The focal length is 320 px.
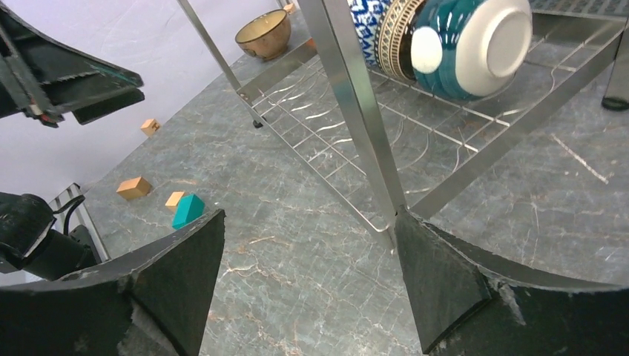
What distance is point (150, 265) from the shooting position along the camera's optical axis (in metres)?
0.082

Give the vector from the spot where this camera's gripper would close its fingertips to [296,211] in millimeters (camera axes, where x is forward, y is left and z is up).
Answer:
(238, 18, -23)

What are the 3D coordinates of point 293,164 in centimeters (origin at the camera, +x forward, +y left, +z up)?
(44.9, 2.7, 2.1)

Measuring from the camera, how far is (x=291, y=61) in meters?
0.600

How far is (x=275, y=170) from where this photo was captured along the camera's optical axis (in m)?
0.454

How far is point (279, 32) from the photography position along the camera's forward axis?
0.664 metres

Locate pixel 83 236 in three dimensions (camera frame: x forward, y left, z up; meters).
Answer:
(0.537, 0.388, -0.098)

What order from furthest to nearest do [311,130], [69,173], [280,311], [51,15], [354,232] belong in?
[69,173]
[51,15]
[311,130]
[354,232]
[280,311]

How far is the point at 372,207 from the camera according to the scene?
0.346m

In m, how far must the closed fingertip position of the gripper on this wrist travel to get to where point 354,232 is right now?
0.194

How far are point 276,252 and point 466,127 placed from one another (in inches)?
10.16

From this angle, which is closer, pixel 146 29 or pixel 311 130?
pixel 311 130

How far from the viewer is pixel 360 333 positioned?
26.7cm

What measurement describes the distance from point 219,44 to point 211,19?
0.194 ft

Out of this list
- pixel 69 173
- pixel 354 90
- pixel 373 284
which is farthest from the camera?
pixel 69 173

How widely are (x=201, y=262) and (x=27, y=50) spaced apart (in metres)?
0.285

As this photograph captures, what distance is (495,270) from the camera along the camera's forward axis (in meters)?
0.076

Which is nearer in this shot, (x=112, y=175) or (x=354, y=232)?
(x=354, y=232)

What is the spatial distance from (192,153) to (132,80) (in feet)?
0.946

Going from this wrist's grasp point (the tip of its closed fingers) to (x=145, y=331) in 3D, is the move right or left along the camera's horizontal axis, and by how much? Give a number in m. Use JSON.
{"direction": "left", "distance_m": 0.040}

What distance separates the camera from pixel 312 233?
35.6cm

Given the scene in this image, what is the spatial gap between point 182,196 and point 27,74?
0.241 metres

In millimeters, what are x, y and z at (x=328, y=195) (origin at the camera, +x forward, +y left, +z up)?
(383, -18, -19)

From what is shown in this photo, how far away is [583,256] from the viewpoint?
0.238m

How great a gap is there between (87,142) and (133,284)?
0.792 meters

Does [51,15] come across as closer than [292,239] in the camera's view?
No

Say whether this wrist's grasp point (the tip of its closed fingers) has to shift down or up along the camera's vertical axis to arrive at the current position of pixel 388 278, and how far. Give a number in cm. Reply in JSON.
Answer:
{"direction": "down", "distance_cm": 7.3}
